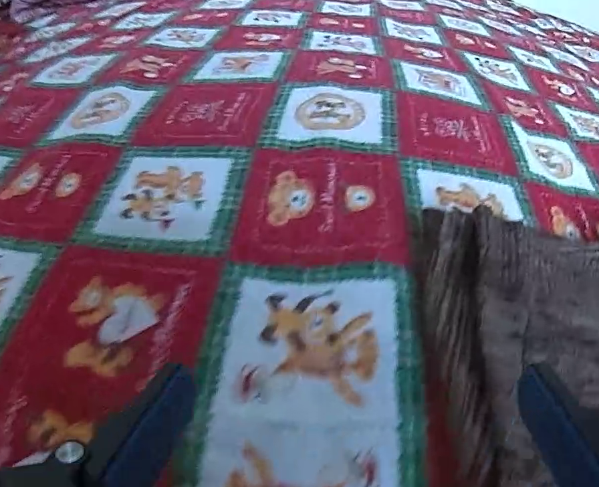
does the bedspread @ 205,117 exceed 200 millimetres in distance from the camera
Yep.

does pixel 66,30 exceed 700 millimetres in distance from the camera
Nope.

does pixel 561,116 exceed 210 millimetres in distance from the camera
Yep.

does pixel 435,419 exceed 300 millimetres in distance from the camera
Nope.

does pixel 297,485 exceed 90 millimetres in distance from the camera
Yep.

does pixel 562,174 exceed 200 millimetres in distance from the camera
Yep.

